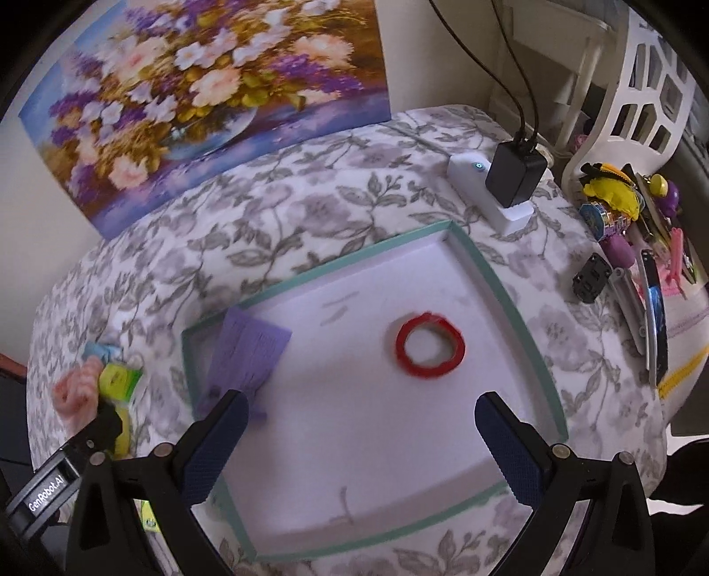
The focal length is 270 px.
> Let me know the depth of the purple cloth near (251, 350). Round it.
Around 0.21 metres
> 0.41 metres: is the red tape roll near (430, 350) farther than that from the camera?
Nope
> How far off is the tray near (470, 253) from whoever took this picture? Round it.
Around 0.24 metres
